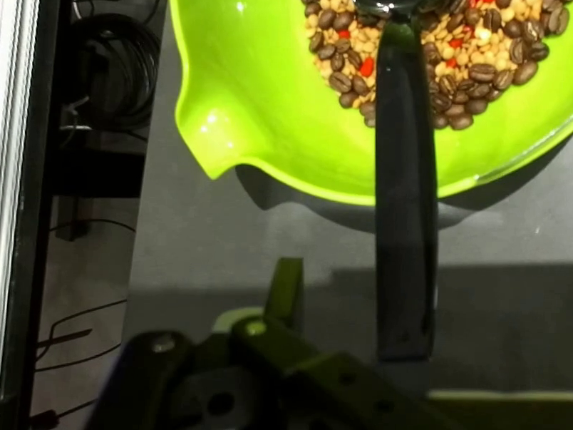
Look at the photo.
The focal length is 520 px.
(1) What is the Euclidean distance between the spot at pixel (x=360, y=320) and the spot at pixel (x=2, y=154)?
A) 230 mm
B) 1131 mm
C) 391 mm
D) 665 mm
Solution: C
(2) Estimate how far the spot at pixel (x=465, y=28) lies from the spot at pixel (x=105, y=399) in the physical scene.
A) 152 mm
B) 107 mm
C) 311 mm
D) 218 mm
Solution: D
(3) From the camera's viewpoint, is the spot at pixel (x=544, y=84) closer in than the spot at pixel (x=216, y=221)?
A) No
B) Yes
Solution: B
